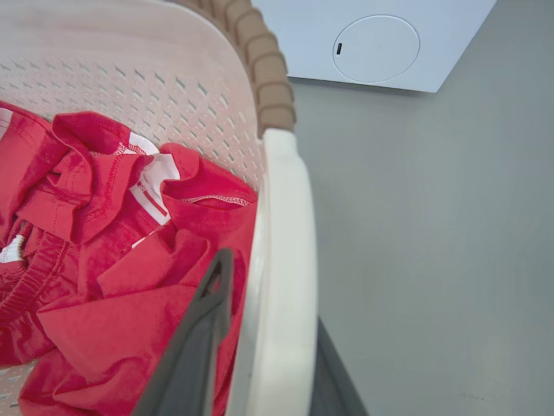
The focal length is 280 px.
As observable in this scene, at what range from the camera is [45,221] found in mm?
171

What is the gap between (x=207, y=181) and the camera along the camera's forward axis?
0.168 metres

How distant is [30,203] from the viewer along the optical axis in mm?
175

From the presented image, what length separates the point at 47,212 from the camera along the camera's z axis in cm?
17.2
